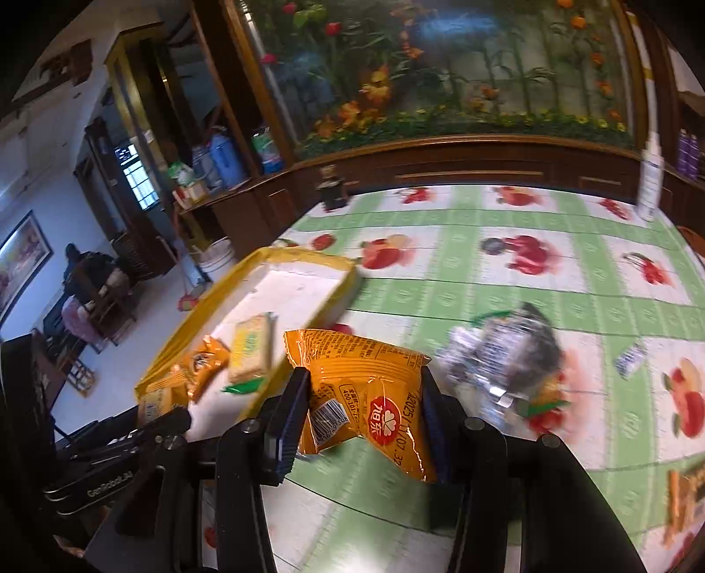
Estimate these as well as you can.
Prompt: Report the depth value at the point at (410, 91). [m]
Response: 0.88m

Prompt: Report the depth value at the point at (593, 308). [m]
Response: 0.21m

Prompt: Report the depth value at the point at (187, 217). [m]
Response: 1.71m

